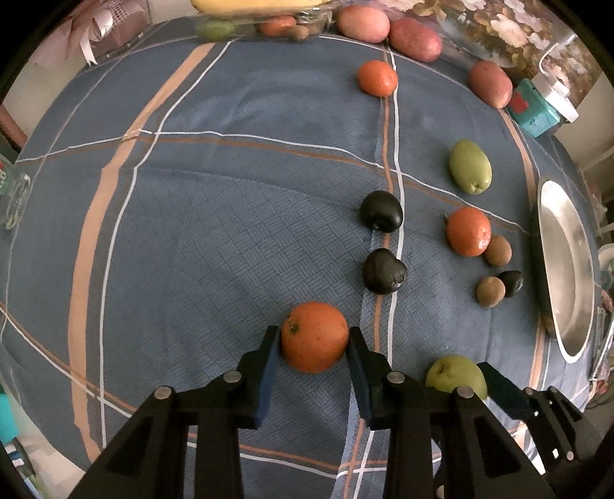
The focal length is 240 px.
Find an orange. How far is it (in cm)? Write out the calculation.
Location: (314, 333)
Edges: (280, 337), (348, 337)
Size in pixels = 348 - 280 = 68 px
True size ≈ 3.1 cm
Depth = focal length × true size / size in pixels = 240 × 3.1 / 68 = 10.9 cm
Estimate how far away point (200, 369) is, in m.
0.117
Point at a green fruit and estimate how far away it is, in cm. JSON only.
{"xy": [470, 165], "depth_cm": 13.7}
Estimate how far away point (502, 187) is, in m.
0.170
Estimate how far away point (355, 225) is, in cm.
14.3
